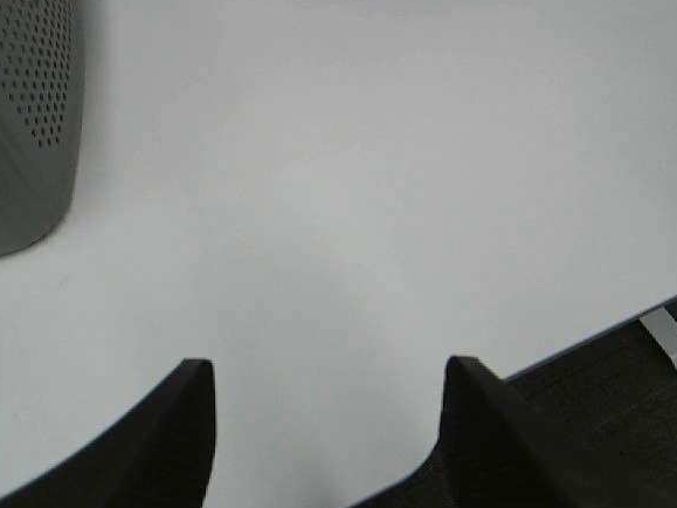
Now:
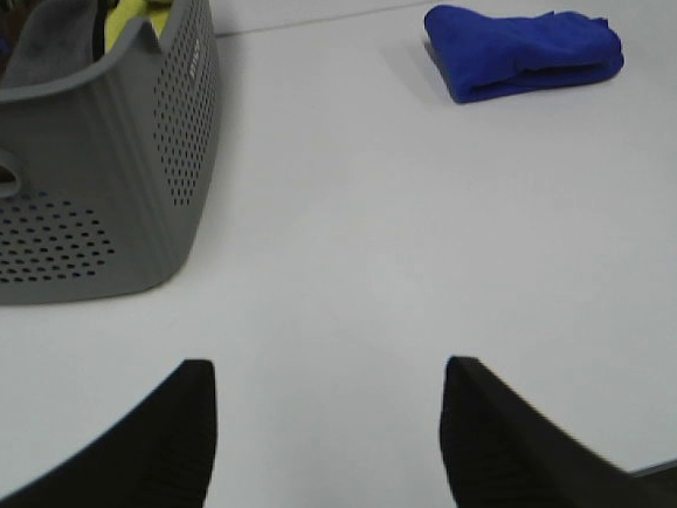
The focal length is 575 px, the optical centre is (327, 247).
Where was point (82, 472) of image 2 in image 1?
on the gripper
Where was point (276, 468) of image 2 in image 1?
hidden
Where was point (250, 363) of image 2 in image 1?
[159, 310]
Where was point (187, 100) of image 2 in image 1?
[32, 20]
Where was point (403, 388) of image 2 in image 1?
[322, 311]
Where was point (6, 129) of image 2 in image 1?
out of view
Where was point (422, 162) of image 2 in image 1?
[317, 65]
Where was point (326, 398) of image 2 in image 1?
[245, 334]
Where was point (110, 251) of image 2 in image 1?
out of view
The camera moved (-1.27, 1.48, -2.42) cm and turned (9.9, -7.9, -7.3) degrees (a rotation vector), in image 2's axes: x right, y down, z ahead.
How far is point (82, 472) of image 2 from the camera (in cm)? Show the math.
Match in image 1: it moves with the camera, so can't triangulate
Depth by eye ≈ 7.6 cm
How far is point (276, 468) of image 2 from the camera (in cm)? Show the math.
Match in image 1: hidden, so can't triangulate
Depth by eye ≈ 35.9 cm
